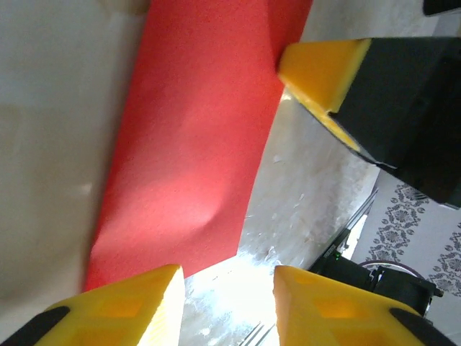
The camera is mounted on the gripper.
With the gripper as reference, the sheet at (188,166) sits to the left.
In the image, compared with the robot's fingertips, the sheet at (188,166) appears higher.
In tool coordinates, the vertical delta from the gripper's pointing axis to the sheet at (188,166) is 2.3 centimeters up.
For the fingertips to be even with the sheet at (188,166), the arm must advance 4.0 centimeters.
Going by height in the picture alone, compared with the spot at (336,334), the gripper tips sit higher.
